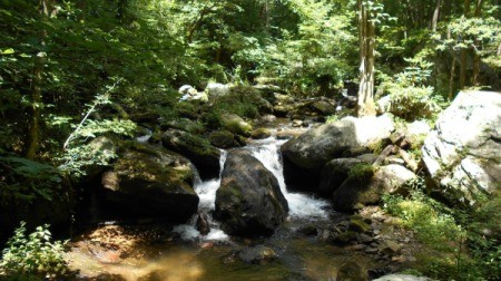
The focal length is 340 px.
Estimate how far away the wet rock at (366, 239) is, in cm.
703.7
